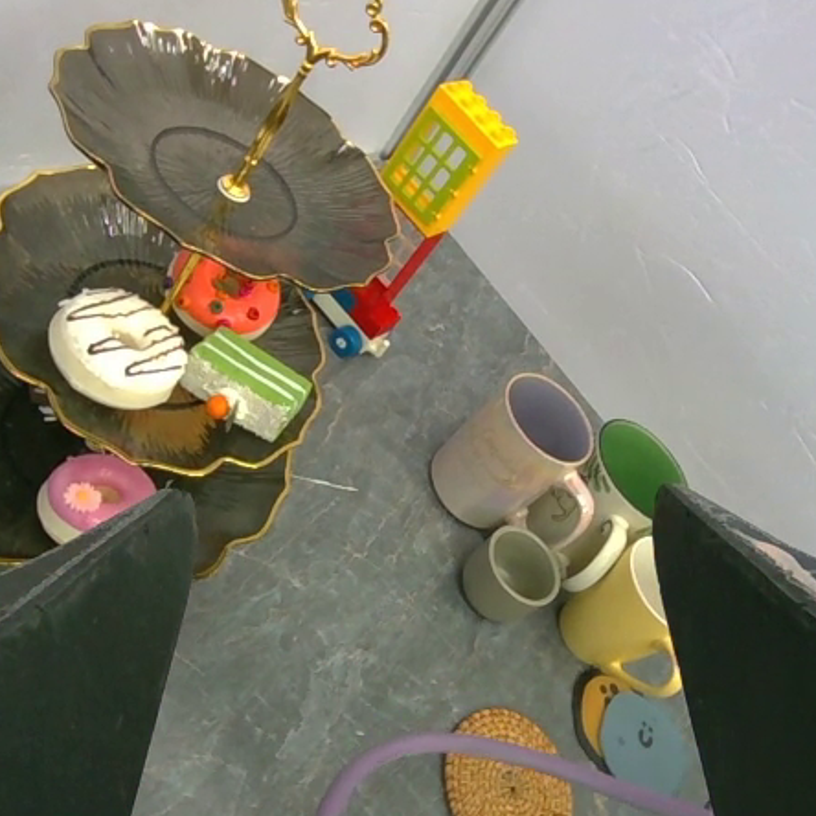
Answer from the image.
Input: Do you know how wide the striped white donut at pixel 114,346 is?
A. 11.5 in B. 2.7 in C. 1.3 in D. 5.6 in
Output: B
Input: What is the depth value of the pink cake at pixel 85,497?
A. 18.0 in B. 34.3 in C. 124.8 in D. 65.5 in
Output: A
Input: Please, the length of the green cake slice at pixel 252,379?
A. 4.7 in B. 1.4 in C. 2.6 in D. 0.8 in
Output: C
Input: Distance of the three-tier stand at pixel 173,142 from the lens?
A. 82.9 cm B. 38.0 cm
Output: B
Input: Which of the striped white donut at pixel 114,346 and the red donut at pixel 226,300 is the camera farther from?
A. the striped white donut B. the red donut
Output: B
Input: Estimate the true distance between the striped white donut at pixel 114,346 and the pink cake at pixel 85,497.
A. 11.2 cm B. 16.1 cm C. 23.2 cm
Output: A
